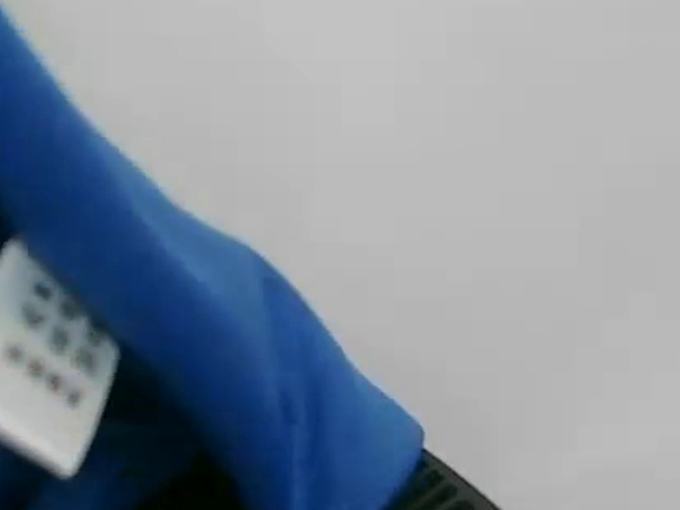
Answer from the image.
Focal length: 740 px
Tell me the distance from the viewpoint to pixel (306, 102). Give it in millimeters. 544 mm.
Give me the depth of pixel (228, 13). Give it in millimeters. 523 mm.
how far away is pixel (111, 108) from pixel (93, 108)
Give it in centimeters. 1.8 cm.
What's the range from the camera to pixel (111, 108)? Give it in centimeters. 55.3 cm.
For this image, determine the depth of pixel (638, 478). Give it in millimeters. 608 mm.
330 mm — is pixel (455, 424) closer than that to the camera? Nope.
